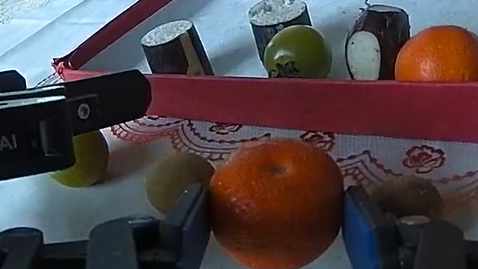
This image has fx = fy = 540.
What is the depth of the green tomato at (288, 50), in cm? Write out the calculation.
True span ≈ 3.3 cm
Edge pixels: (265, 49), (331, 52)
Span in the image = sqrt((331 - 265)^2 + (52 - 49)^2) = 66 px
Distance = focal length * true span / span in the image = 540 * 3.3 / 66 = 27.0 cm
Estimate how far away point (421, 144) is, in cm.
22.0
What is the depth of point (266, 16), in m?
0.300
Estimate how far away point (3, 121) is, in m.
0.147
